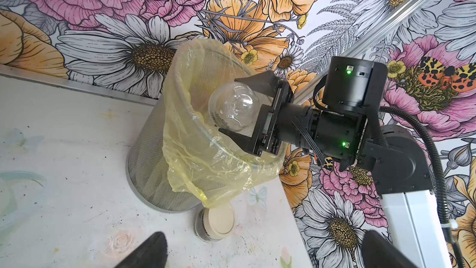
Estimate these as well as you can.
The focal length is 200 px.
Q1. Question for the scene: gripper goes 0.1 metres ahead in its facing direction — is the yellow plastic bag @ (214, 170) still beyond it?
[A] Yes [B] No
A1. A

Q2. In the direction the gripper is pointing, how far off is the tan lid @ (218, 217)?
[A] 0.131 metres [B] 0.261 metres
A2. B

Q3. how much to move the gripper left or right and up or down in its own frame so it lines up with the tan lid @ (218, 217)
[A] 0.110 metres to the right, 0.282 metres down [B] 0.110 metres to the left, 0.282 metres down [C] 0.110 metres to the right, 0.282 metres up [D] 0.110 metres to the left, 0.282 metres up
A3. B

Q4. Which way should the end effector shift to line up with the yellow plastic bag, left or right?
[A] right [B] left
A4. B

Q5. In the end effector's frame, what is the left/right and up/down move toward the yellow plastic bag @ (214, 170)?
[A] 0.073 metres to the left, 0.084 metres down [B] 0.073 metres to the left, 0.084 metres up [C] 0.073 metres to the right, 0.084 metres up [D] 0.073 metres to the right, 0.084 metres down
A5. A

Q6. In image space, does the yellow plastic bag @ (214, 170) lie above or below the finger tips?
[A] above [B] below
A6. A

